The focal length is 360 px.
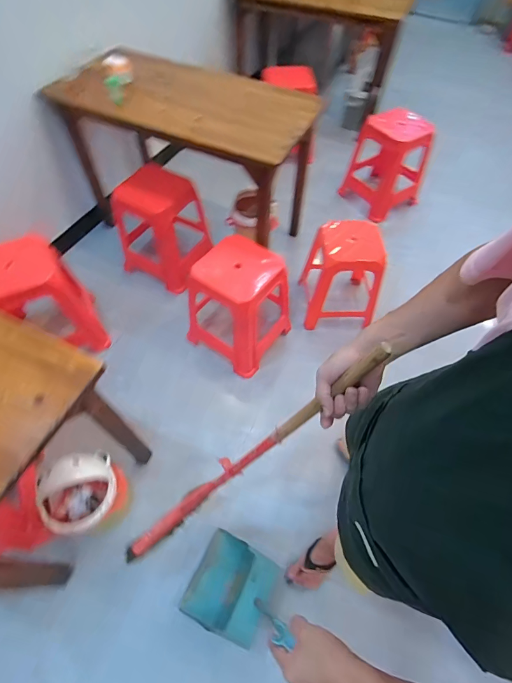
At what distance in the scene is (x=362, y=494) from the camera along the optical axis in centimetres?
55.2

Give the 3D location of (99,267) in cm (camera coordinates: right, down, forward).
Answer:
(-81.1, -38.5, 186.7)

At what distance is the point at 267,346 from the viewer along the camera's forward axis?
169.6 centimetres

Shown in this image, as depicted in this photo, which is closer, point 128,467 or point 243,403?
point 128,467

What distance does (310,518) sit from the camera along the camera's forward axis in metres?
1.33

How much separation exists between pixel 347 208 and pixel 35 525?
2.28 m

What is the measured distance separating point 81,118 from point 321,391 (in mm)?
1809

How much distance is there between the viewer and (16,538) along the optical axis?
123.9 cm

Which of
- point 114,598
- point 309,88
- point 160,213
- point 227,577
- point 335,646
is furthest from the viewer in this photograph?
point 309,88

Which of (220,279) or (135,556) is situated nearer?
(135,556)

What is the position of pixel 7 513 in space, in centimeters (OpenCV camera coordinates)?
(-86.9, 60.2, 125.7)

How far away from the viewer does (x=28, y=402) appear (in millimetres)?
807

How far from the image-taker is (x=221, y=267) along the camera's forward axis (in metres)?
1.37

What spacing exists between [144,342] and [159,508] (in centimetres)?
70.0

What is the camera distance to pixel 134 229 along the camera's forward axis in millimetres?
1708

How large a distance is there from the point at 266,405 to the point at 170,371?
449 millimetres

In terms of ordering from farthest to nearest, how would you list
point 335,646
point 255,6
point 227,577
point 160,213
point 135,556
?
point 255,6, point 160,213, point 227,577, point 135,556, point 335,646

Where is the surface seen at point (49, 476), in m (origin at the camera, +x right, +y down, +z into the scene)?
(-0.625, 0.409, 1.088)

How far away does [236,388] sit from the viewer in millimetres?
1613

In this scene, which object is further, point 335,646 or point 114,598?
point 114,598

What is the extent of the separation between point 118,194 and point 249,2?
1.63 metres

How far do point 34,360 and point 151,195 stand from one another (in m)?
1.02

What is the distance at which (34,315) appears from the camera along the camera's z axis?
4.800 ft
